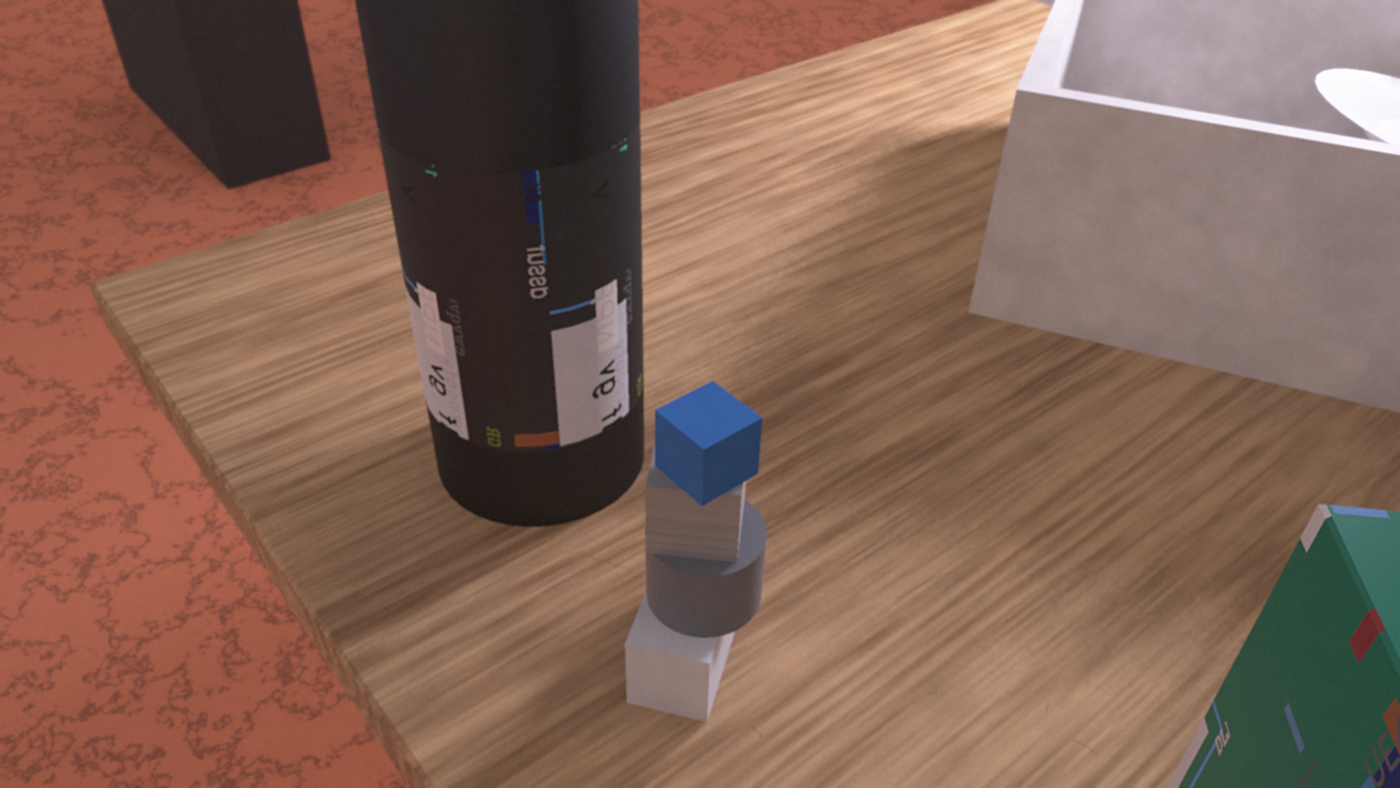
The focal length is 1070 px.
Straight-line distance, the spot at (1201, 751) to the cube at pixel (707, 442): 14 centimetres.
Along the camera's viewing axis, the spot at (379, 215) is 62 centimetres out.
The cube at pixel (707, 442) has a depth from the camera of 30 centimetres.
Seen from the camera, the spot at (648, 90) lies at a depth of 246 centimetres.
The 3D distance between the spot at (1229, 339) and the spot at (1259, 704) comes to 34 centimetres.
